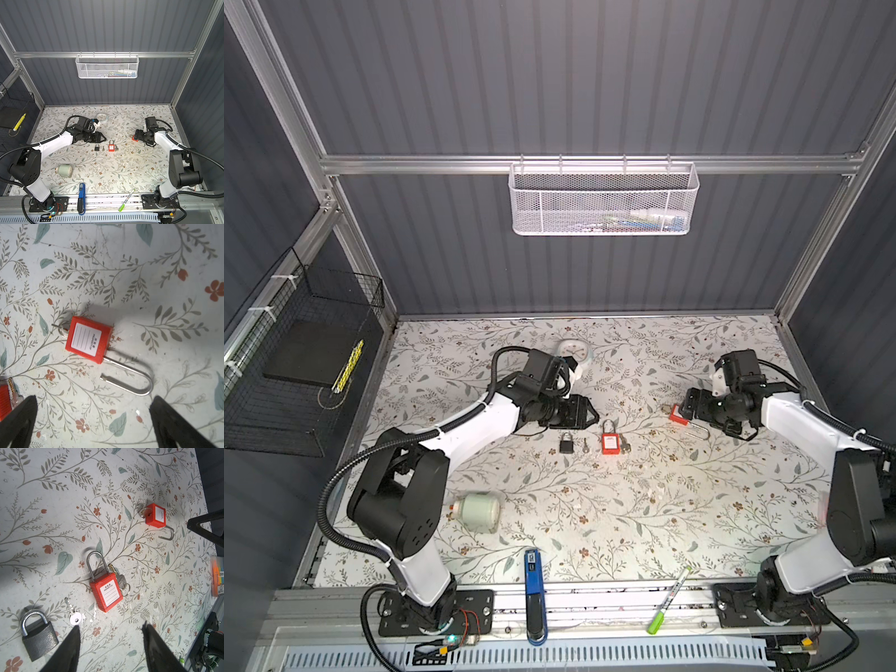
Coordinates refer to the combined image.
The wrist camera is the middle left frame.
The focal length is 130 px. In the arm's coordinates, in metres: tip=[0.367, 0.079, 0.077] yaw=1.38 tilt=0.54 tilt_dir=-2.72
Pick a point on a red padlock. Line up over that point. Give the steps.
Red padlock: at (89, 339)
Going straight down, the gripper lands at: (111, 371)
Gap right in the image ~ -0.021 m
Gap up in the image ~ 0.038 m
Image right, in the arm's axes = (cos(yaw), sin(yaw)) = (cos(1.38), sin(1.38)) = (0.190, 0.982)
Image up, in the arm's axes = (-sin(yaw), cos(yaw)) = (-0.982, 0.190)
Move = gap right * image right + gap up * image up = -0.021 * (0.190, 0.982) + 0.038 * (-0.982, 0.190) = (-0.041, -0.013) m
New position = tip + move = (0.367, 0.079) + (-0.041, -0.013) = (0.326, 0.066) m
Length of the move = sqrt((-0.041)**2 + (-0.013)**2) = 0.043 m
Lined up already (within 0.02 m)? 0.043 >= 0.02, so no
